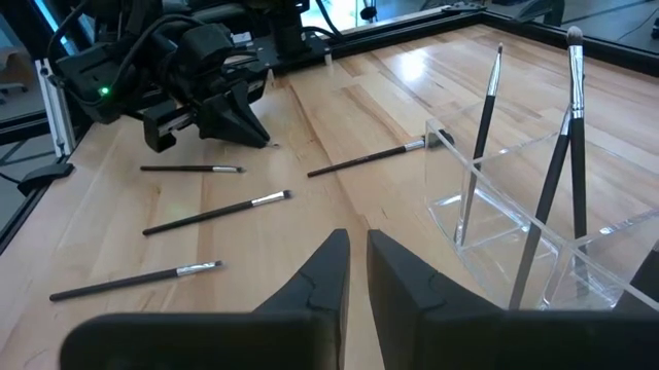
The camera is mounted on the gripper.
Input: Move the jaws to point at the silver ferrule at (x=191, y=268): how far each way in m?
Output: 0.118 m left and 0.098 m down.
Input: Along the approach direction, how far must the gripper still advance to reach the silver ferrule at (x=191, y=268) in m?
Output: 0.129 m.
